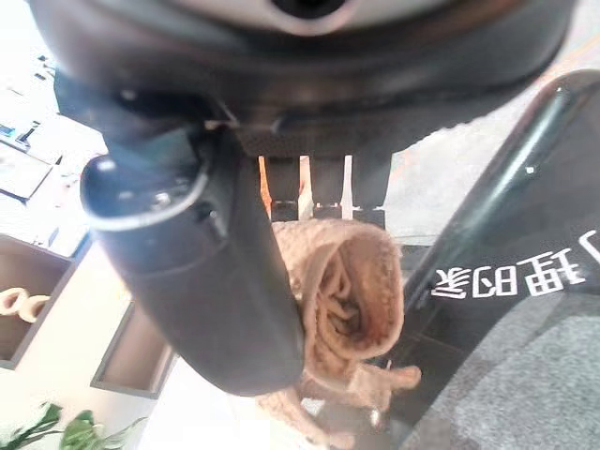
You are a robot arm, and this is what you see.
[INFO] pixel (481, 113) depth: 2 inches
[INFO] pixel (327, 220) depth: 4 inches
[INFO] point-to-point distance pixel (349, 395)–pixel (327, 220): 3 inches
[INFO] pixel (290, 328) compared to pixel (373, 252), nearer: pixel (290, 328)
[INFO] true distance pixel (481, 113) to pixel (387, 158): 2 inches
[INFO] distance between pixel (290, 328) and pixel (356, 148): 2 inches
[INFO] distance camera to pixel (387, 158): 4 inches
